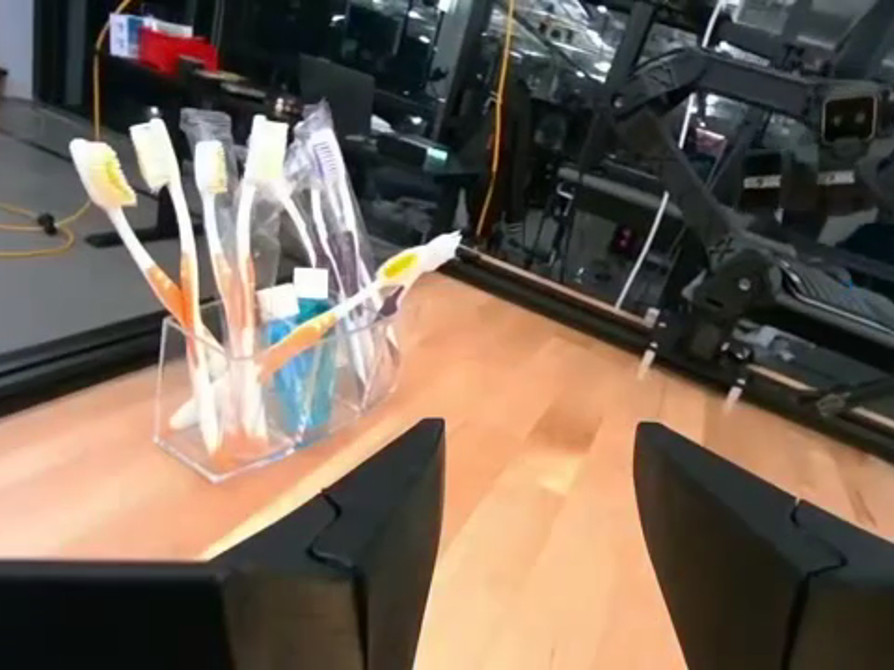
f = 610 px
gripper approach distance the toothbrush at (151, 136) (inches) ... 8
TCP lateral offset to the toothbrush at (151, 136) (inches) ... 7 to the left
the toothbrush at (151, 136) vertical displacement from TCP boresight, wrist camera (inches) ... 2 up
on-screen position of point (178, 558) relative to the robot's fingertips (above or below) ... below
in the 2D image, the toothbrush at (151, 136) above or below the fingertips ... above
